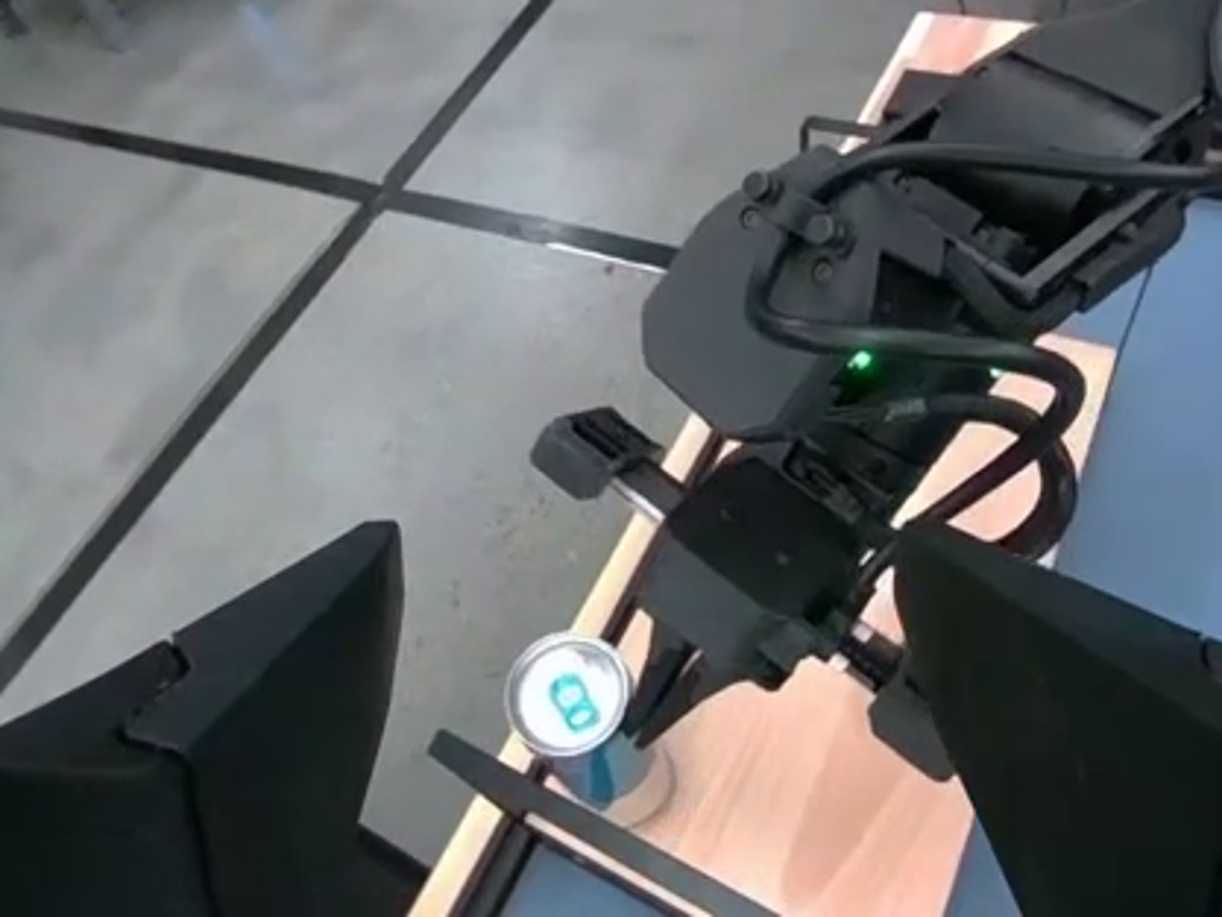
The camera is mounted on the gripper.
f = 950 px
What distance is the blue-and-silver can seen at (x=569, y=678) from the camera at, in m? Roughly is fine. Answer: Around 0.39 m
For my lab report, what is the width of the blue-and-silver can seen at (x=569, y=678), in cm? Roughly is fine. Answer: Around 4 cm
